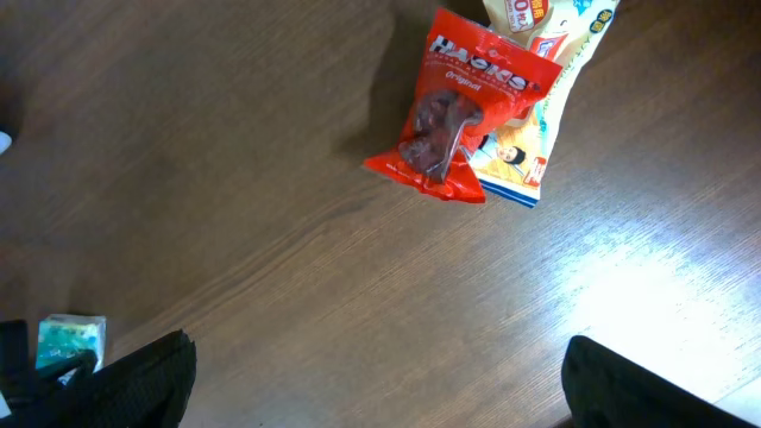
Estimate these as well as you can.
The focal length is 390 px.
how far left-right is the red bag located at [484, 77] relative to the hand
right: 0.085 metres
if the hand moves 0.1 metres straight ahead, does it still fall short of the red bag located at [484, 77]
Answer yes or no.
yes
Find the gripper-frame vertical offset from the pointing axis to the red bag located at [484, 77].
up: 0.042 metres
